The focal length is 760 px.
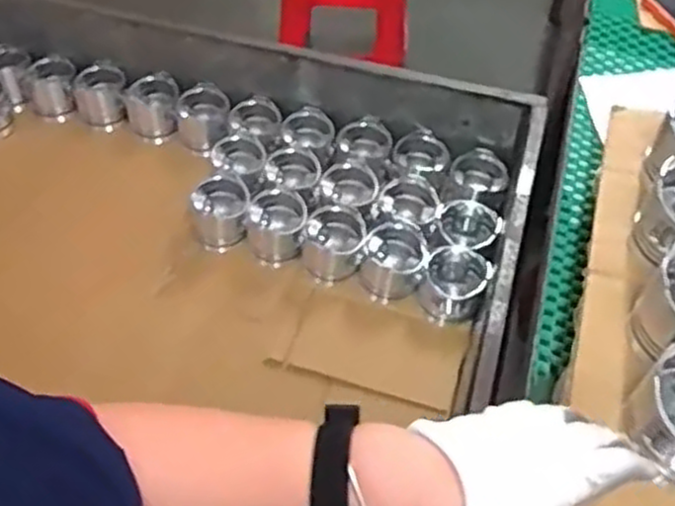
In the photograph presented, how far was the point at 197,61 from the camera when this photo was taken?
133.0 cm

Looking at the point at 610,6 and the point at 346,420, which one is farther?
the point at 610,6

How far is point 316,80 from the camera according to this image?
131.3 centimetres

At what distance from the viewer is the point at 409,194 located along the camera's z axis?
1.234 metres

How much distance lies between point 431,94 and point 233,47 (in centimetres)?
35.3

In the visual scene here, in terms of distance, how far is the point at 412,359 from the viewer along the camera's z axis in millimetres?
1153

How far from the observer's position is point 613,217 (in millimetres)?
773

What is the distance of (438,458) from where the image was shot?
439 millimetres

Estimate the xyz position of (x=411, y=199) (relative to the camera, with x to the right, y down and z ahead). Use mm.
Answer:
(120, -88, 1234)

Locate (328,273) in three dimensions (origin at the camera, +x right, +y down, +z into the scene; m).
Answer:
(-0.014, 0.031, 1.190)

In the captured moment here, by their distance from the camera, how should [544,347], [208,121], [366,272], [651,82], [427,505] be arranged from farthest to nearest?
[208,121]
[366,272]
[651,82]
[544,347]
[427,505]

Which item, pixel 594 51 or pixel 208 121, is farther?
pixel 208 121

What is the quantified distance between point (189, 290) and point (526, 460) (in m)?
0.859

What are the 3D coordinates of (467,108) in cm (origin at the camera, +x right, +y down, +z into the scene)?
(21.4, -23.8, 124.5)

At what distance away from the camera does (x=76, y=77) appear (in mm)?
1406

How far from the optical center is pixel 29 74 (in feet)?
4.650

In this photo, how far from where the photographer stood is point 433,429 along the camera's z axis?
46.6 cm

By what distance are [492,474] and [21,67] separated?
1300 millimetres

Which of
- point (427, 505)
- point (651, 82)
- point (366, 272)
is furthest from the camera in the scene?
point (366, 272)

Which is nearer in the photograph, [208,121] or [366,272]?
[366,272]

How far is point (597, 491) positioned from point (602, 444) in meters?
0.037

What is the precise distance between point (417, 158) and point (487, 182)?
0.418 feet

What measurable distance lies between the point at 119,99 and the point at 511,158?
721 mm
